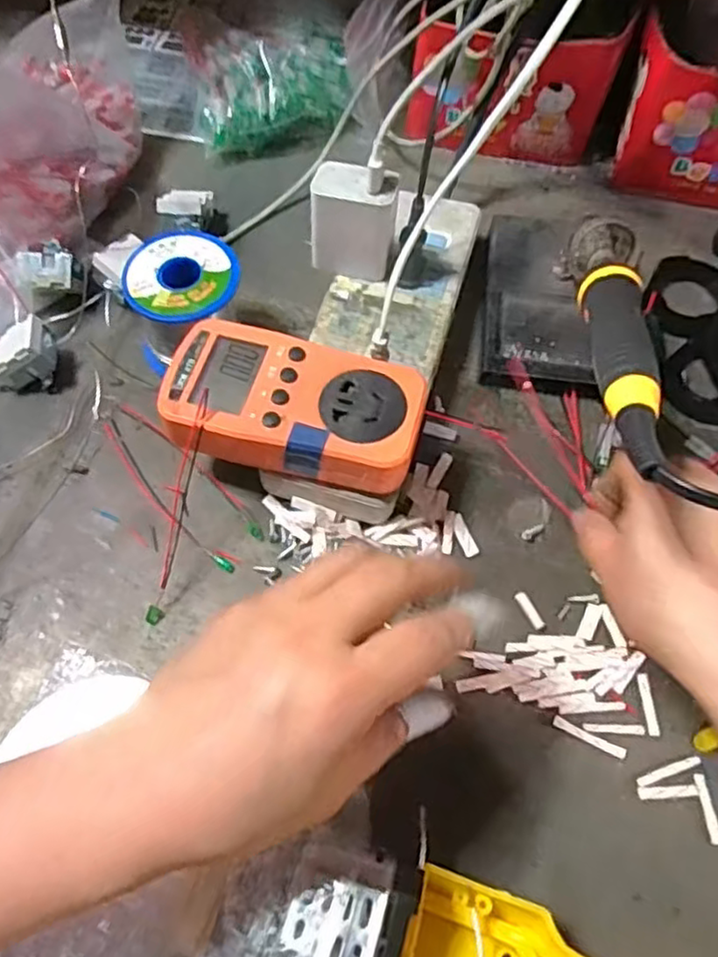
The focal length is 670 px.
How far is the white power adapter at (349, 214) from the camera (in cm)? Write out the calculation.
Endpoints: (353, 163), (353, 280)
Real size: about 6.8 cm
Apparent size = 280 - 163 = 117 px
Distance from the camera = focal length * real size / apparent size = 670 * 6.8 / 117 = 38.9 cm
